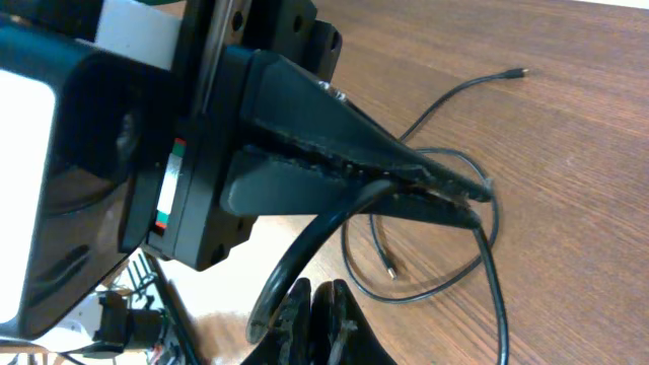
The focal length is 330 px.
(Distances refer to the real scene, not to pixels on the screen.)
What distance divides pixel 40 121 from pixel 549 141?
45.1 centimetres

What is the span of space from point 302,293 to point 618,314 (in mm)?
360

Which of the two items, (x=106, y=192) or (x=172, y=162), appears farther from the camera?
(x=172, y=162)

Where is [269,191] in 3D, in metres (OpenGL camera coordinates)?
(-0.016, -0.003, -0.098)

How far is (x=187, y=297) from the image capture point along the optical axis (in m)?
0.609

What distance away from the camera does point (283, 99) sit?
0.298ft

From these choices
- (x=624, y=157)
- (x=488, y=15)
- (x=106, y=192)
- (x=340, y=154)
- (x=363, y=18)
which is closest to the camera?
(x=106, y=192)

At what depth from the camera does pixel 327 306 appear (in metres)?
0.082

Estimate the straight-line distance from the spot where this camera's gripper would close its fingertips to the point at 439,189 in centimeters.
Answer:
4.8

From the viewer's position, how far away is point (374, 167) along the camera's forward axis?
0.095m

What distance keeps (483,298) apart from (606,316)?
0.338 feet

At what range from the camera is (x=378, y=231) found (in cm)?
45.1

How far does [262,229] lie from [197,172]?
0.479 m

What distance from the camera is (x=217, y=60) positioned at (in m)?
0.095

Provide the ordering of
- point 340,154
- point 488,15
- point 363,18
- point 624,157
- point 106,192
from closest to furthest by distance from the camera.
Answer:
point 106,192 → point 340,154 → point 624,157 → point 488,15 → point 363,18

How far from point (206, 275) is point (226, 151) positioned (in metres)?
0.567

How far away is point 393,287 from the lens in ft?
1.353

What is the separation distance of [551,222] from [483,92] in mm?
190

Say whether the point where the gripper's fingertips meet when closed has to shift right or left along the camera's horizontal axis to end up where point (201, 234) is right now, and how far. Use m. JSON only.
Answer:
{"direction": "left", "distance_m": 0.037}

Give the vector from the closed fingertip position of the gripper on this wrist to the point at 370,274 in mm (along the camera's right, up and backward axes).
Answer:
(64, -88, -340)

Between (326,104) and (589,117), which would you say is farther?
(589,117)

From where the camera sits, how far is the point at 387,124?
1.664 ft

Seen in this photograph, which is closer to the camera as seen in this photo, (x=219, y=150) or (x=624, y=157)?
(x=219, y=150)

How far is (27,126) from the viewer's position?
4.6 cm

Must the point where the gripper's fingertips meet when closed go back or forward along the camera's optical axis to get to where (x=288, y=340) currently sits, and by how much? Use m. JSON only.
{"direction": "back", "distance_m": 0.034}

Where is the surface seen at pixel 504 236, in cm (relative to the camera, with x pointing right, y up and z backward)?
(20.5, -6.2, -36.7)

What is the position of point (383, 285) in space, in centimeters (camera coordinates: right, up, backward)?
(7.9, -13.3, -42.1)
